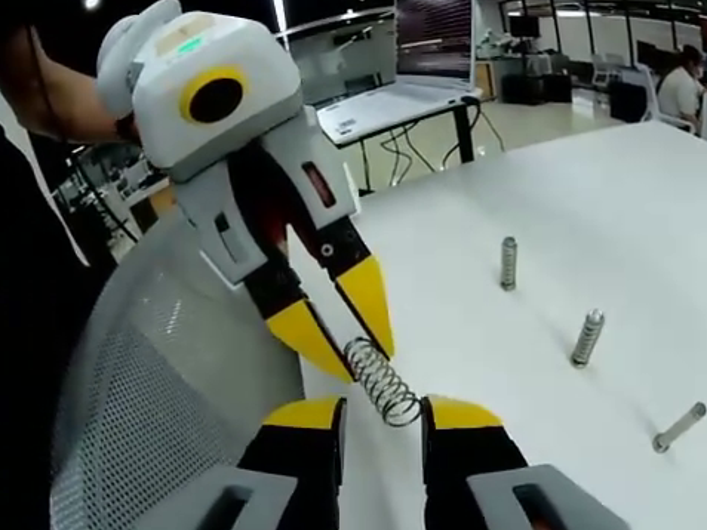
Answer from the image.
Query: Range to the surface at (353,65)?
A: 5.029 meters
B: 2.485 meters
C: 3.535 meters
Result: A
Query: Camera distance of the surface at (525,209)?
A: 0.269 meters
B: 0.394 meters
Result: B
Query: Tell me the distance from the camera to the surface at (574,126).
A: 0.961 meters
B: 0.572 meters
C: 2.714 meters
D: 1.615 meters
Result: C
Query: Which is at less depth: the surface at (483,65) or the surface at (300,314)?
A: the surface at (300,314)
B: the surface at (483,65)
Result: A
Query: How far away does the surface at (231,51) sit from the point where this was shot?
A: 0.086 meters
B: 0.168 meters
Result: A
